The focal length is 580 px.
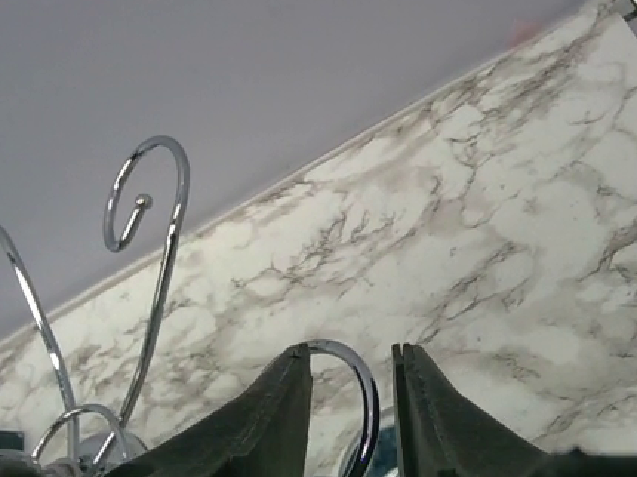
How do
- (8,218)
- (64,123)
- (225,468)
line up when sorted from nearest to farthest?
(225,468), (64,123), (8,218)

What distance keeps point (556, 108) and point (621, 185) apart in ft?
0.33

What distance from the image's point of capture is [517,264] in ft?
1.57

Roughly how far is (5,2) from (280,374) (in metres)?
0.45

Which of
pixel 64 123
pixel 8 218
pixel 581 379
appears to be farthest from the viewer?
pixel 8 218

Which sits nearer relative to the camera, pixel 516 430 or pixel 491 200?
pixel 516 430

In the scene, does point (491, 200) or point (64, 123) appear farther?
point (64, 123)

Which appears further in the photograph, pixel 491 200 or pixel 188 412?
pixel 188 412

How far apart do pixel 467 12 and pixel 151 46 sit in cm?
27.8

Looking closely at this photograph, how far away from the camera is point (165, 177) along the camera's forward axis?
640mm

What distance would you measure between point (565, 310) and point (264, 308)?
0.30 m

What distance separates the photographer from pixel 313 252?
0.60 m

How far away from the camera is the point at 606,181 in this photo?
46.3 centimetres

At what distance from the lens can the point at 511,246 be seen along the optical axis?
0.49m

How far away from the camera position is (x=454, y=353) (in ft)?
1.57

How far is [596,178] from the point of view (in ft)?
1.54

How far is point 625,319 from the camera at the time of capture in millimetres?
416

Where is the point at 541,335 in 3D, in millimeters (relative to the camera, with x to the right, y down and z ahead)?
(178, 77, 445)

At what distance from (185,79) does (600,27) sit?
379 millimetres

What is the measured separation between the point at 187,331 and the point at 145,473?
1.977ft

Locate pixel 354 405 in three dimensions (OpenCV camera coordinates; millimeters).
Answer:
(32, 149, 511)

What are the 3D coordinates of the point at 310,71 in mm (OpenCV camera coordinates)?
(-7, -155, 558)

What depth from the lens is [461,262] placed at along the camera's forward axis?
19.97 inches
